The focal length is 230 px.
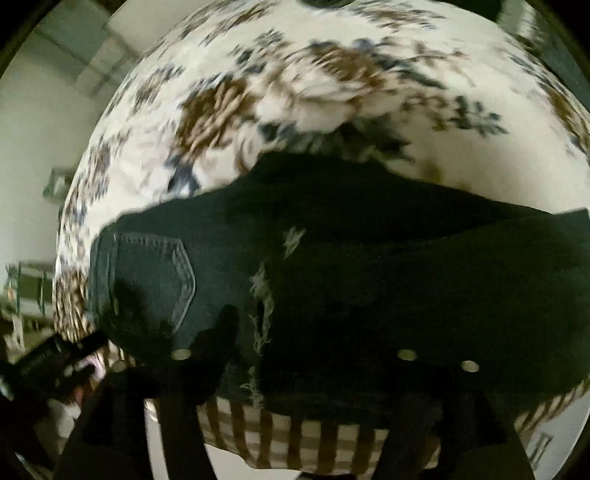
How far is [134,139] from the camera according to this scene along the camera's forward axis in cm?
42.2

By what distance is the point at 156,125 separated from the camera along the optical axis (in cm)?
39.3

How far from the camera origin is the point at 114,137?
49.6cm

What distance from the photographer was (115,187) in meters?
0.40

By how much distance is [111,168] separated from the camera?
1.427 ft

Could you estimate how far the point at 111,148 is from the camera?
0.48 meters

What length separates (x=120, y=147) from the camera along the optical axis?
451 millimetres

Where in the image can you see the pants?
(369, 266)
